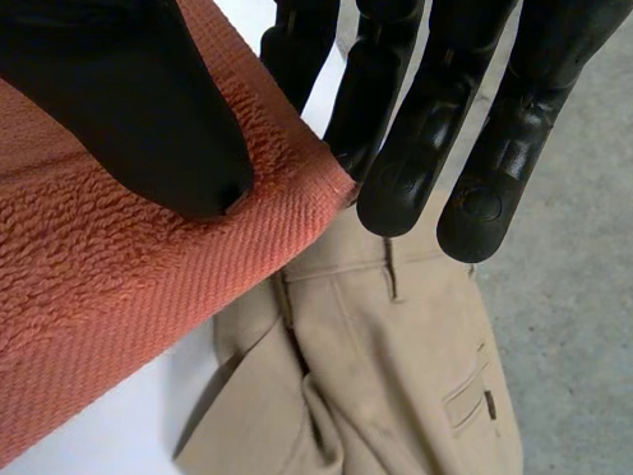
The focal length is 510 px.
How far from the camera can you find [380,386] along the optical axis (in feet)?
0.641

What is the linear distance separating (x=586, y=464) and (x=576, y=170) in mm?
359

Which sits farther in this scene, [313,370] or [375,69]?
[313,370]

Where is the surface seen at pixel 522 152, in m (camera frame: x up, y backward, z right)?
(0.019, -0.115, 0.047)

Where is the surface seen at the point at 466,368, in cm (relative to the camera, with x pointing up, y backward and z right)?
(-6.5, -24.9, 7.5)

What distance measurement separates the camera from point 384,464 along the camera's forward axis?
18.5 cm

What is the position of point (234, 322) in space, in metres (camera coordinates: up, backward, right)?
(-0.034, -0.202, -0.033)

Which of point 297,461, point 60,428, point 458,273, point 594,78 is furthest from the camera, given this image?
point 594,78

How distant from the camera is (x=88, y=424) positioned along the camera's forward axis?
5.94 inches

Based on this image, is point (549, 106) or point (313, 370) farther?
point (313, 370)

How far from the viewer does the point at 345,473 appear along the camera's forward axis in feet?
0.594

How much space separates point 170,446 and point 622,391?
21.57 inches

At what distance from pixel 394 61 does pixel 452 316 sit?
6.31 inches

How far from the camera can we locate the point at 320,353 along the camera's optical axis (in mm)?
194

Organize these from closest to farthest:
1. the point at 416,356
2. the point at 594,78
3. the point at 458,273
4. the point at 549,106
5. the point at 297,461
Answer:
the point at 549,106
the point at 297,461
the point at 416,356
the point at 458,273
the point at 594,78

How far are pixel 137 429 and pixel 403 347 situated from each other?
103mm

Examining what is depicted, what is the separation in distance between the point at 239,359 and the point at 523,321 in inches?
17.53

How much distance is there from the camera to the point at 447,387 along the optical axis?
8.67 inches

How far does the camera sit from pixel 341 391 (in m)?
0.191

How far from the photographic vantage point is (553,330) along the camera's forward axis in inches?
21.66

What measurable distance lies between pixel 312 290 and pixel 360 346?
0.029 m

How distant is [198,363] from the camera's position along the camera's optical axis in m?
0.197
